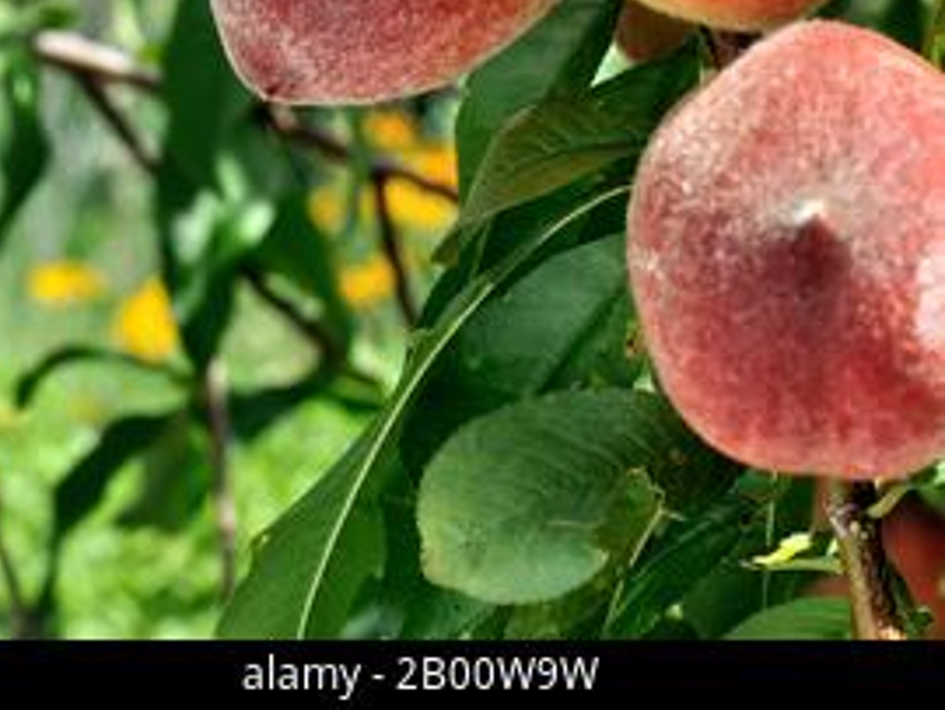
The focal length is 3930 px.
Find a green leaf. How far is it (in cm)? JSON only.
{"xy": [348, 494], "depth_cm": 73.2}
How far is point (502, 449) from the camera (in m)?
0.68
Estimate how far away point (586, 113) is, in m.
0.69
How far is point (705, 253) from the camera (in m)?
0.59
